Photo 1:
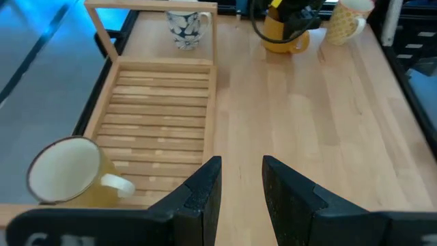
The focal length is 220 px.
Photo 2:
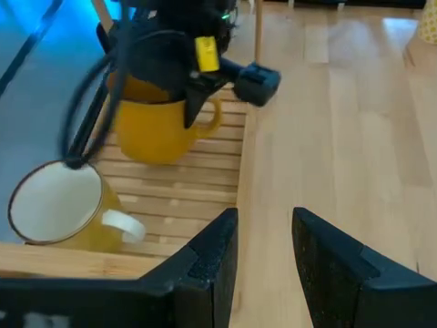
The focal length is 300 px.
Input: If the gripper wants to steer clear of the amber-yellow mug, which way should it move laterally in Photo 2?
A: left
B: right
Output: B
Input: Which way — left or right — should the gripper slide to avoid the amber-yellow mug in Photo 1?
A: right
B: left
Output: A
